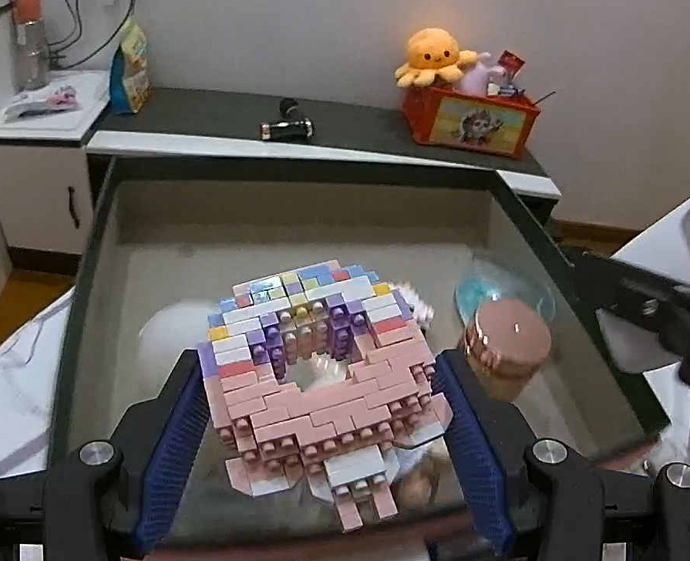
The 3D distance between the spot at pixel <169, 24> and the spot at pixel <237, 441> comes to 50.6in.
The camera sees the spot at pixel <237, 441> at a depth of 3.7in.
Measured from the camera, the closer of the spot at pixel <48, 367> and the spot at pixel <429, 276> is the spot at pixel <48, 367>.
Relative to the camera, the spot at pixel <42, 297> sits at a depth of 42.4in.
In this photo, of the spot at pixel <451, 430> and the spot at pixel <169, 24>, the one closer to the camera is the spot at pixel <451, 430>.
The distance from the camera to the spot at pixel <532, 483> is 2.9in.
